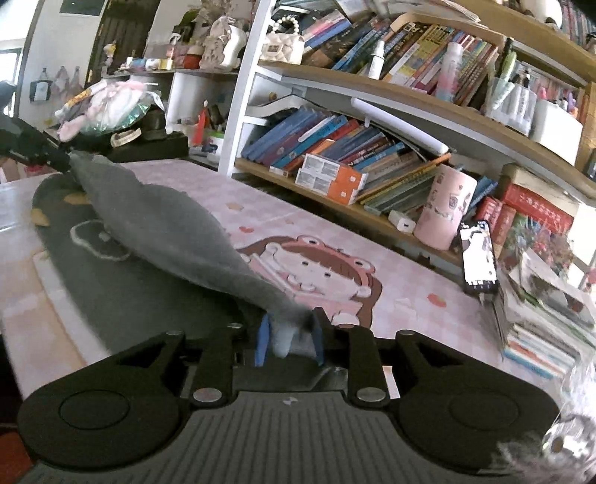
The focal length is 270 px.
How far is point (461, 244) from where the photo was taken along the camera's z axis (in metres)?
0.493

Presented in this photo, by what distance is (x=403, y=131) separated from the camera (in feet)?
1.538

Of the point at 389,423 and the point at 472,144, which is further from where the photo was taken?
the point at 472,144

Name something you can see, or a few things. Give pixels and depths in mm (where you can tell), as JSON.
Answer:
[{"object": "garment", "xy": [160, 223]}, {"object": "pink cup", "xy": [443, 208], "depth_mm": 472}, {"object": "propped phone", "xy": [478, 256], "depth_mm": 464}]

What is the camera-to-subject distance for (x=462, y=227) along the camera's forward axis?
504mm

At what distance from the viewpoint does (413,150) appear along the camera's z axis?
572 mm

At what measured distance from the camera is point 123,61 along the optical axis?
137.0 centimetres

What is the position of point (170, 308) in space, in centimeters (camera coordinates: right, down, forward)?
(-10.6, 5.5, 23.0)

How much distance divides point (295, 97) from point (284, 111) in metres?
0.049

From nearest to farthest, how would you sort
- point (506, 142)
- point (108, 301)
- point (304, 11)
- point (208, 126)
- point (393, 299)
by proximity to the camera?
point (108, 301)
point (393, 299)
point (506, 142)
point (304, 11)
point (208, 126)

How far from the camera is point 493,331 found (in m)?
0.343

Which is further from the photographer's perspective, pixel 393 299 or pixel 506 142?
pixel 506 142

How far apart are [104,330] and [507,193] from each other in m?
0.729

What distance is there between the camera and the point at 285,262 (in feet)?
1.273

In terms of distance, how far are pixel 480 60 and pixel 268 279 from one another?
0.636 m

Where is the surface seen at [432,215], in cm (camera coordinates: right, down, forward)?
(28.2, -6.2, 49.1)

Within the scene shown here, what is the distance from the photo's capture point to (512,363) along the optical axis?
10.78 inches

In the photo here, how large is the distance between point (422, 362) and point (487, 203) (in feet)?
1.918
